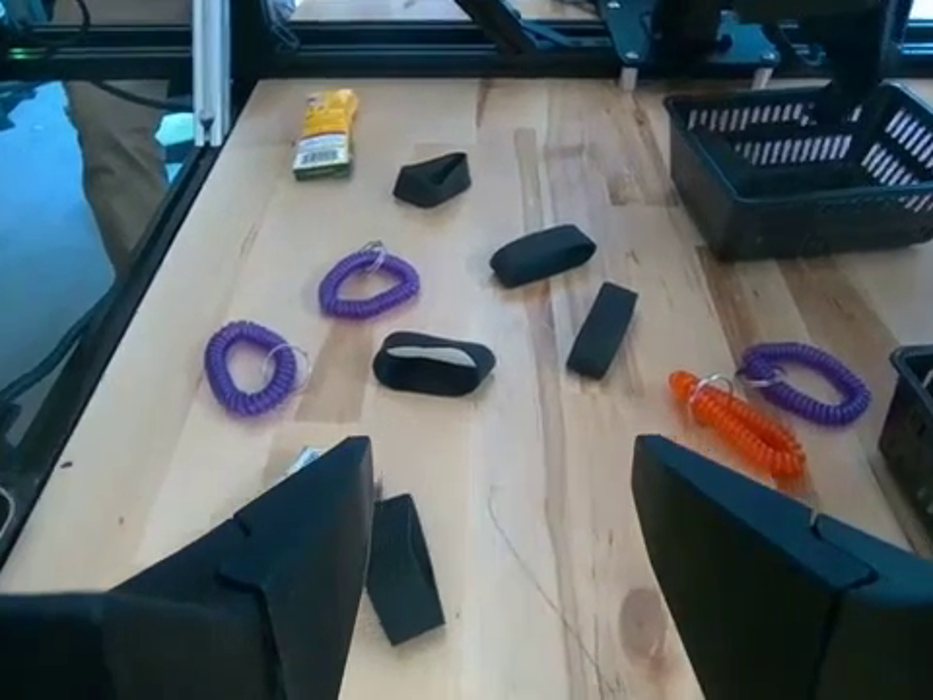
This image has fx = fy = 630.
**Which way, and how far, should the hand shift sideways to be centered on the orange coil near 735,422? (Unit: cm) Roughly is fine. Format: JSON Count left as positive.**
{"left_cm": -11}

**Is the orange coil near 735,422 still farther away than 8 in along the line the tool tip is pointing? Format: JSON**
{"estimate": false}

